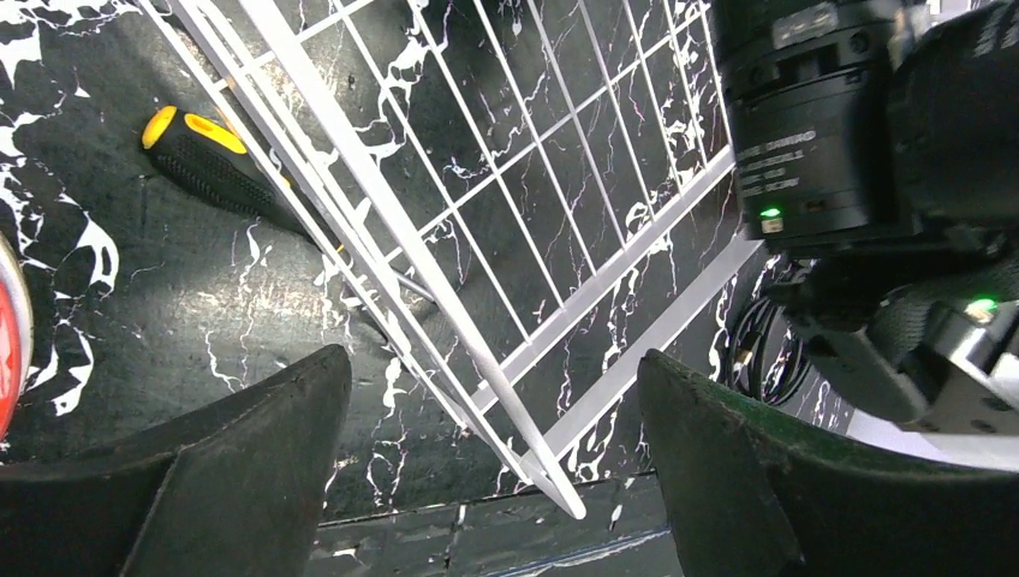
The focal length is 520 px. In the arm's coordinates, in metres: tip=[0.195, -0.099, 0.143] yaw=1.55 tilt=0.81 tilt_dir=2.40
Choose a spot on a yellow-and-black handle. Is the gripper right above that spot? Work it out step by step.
Yellow-and-black handle: at (198, 149)
Spot straight below the gripper: (351, 270)
Gap right in the picture ≈ -0.056 m
Gap up in the picture ≈ 0.056 m
Picture right, in the arm's axes = (cos(yaw), sin(yaw)) = (cos(1.55), sin(1.55)) = (0.021, 1.000)
Picture up, in the arm's axes = (-sin(yaw), cos(yaw)) = (-1.000, 0.021)
Move = gap right · picture right + gap up · picture up = -0.056 · (0.021, 1.000) + 0.056 · (-1.000, 0.021) = (-0.057, -0.055) m
Goal = tip + move = (0.195, -0.099) + (-0.057, -0.055) = (0.138, -0.154) m
Distance to move = √((-0.057)² + (-0.055)²) = 0.079 m
Lined up (within 0.02 m)? 0.079 ≥ 0.02, so no
